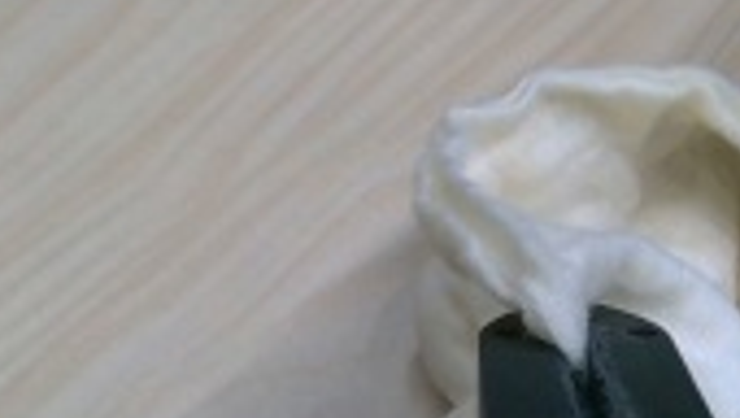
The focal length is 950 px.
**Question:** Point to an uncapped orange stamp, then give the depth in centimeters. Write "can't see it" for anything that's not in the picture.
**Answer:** can't see it

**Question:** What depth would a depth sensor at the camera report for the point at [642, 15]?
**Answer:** around 27.0 cm

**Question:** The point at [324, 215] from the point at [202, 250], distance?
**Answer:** around 2.7 cm

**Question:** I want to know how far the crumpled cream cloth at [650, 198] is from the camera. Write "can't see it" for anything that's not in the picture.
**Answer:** around 16.0 cm

